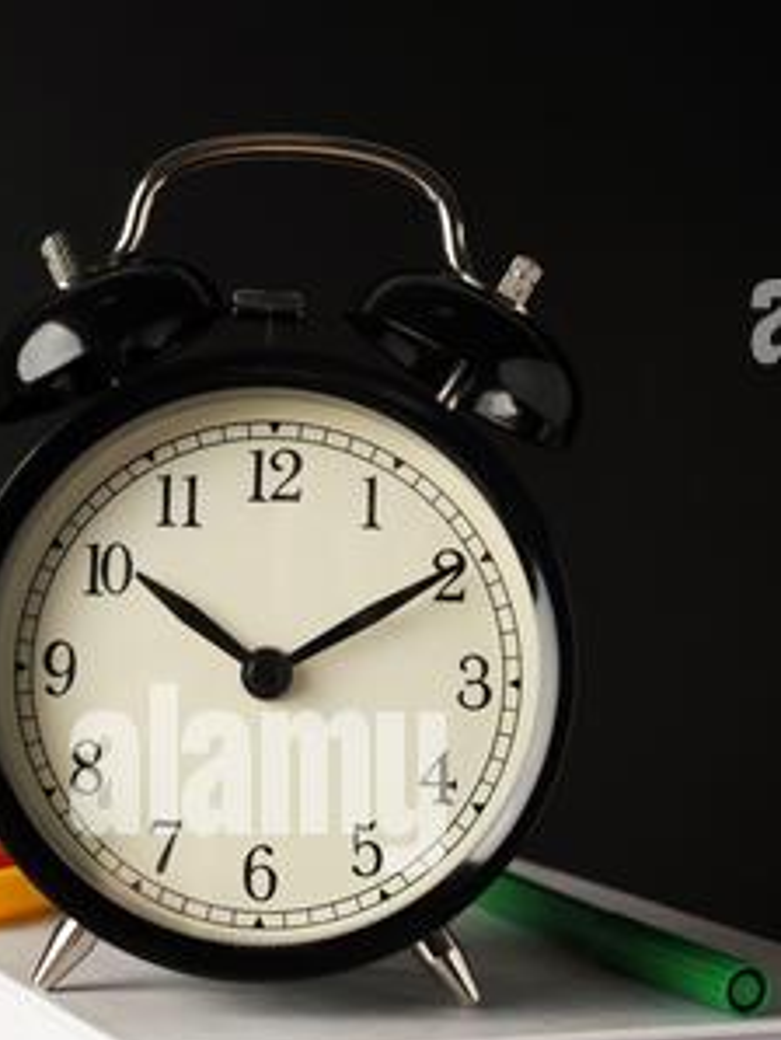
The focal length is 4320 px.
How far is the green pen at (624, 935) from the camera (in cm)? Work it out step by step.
Edge pixels: (488, 892), (768, 1001)
Physical span parallel to the image plane ≈ 5.1 cm
Span in the image = √((768 − 488)² + (1001 − 892)²) = 300 px
Depth = focal length × physical span / span in the image = 4320 × 5.1 / 300 = 73.4 cm
